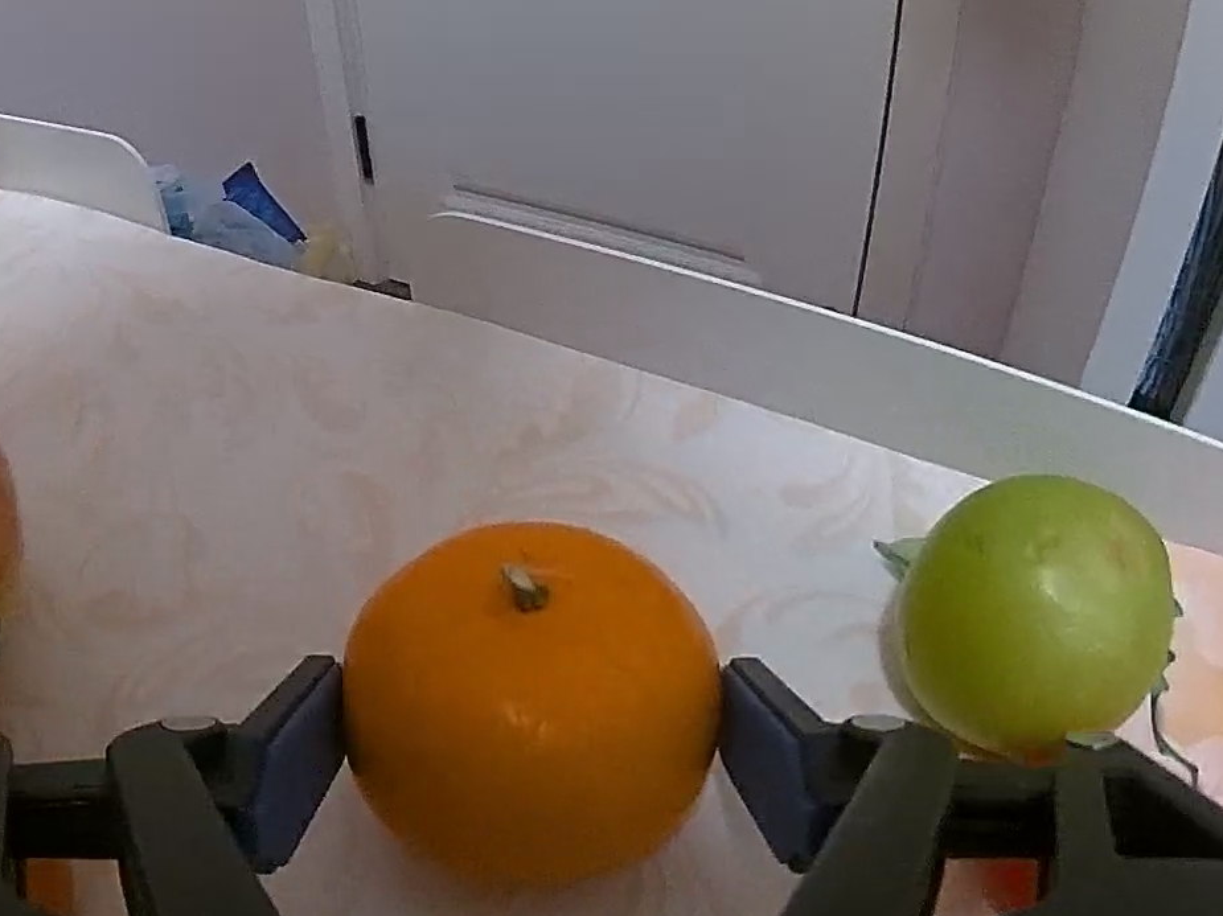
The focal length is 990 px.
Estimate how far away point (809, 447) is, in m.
0.23
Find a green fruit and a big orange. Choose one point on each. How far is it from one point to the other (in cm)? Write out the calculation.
Green fruit: pixel (1037, 599), depth ≈ 14.6 cm
Big orange: pixel (529, 682), depth ≈ 11.8 cm
Offset across the image ≈ 8.4 cm
Depth offset = 14.6 - 11.8 = 2.8 cm
Straight-line distance = √(offset across the image² + depth offset²) = √(8.4² + 2.8²) = 8.9 cm
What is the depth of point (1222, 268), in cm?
22.2
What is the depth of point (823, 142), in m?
1.09
